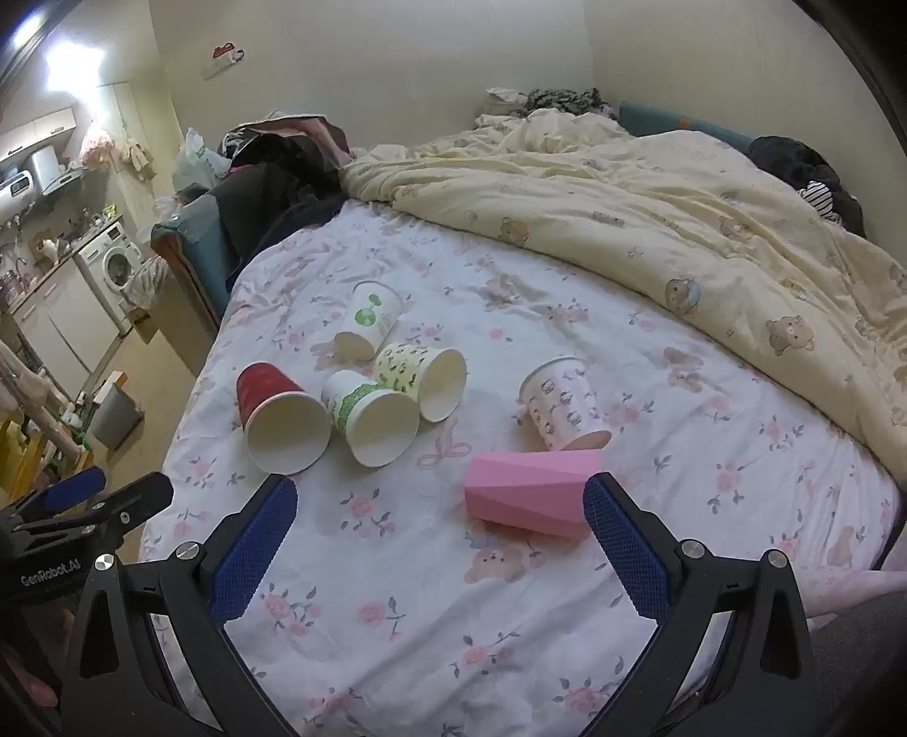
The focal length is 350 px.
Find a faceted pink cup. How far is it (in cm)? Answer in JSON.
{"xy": [530, 499], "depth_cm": 22.3}
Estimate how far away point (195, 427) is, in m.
0.348
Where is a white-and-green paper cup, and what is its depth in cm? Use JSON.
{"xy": [369, 413], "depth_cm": 28.4}
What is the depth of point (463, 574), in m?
0.229
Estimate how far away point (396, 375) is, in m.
0.324
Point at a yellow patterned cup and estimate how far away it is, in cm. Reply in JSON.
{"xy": [422, 376], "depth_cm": 30.3}
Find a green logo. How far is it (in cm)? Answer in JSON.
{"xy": [369, 323], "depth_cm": 39.5}
